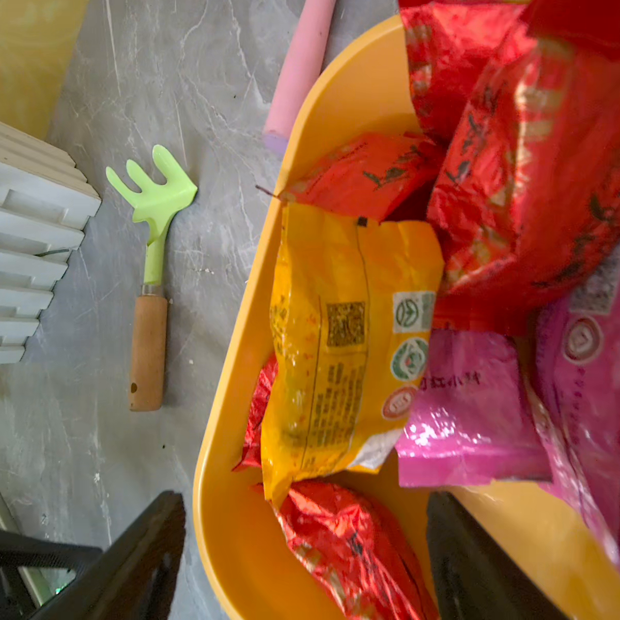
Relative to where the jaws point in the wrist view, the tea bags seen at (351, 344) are 1.3 in up.
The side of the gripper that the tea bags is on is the right.
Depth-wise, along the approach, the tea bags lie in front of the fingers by 1.0 in.
